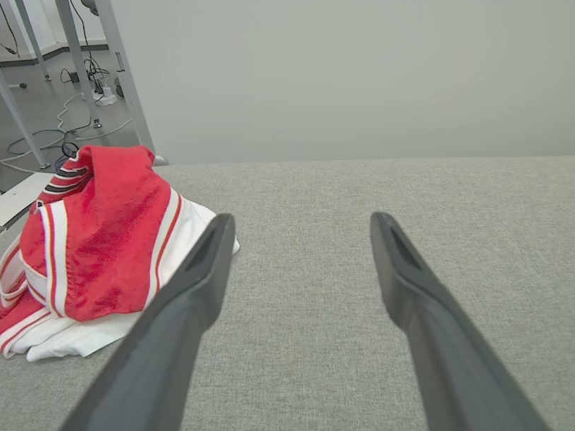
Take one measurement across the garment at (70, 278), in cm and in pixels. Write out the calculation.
Actual size ~ 17.1 cm
Endpoints: (9, 357), (154, 173)
Apparent size = sqrt((154 - 9)**2 + (357 - 173)**2) = 234 px
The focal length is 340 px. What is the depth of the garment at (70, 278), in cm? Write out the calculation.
Distance = focal length * actual size / apparent size = 340 * 17.1 / 234 = 24.8 cm
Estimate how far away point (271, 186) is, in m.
0.401
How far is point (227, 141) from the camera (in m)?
0.703
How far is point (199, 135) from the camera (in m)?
0.700
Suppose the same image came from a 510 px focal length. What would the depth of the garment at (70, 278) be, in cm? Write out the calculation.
Distance = focal length * actual size / apparent size = 510 * 17.1 / 234 = 37.3 cm
